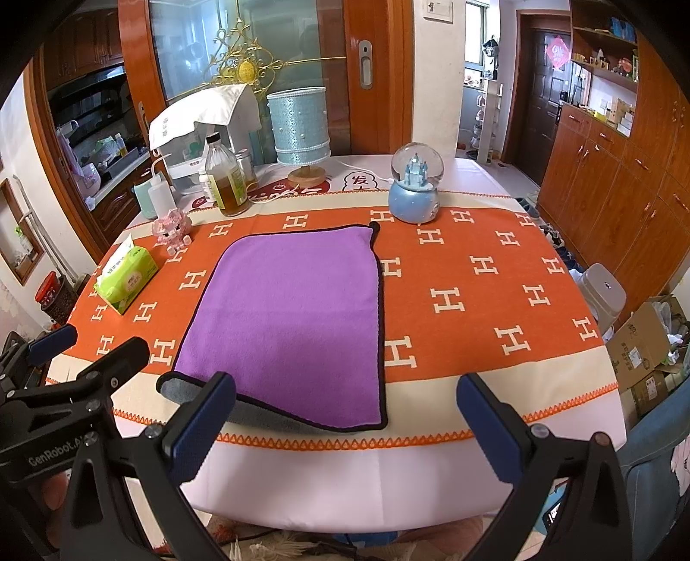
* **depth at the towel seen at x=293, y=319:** 36 centimeters
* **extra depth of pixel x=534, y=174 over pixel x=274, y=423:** 194 centimeters
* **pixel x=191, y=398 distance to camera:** 27 centimeters
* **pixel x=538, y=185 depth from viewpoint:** 219 centimeters
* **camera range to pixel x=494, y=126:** 226 centimeters
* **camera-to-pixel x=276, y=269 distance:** 42 centimeters
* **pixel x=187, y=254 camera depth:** 48 centimeters
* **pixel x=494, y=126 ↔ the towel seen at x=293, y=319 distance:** 333 centimeters
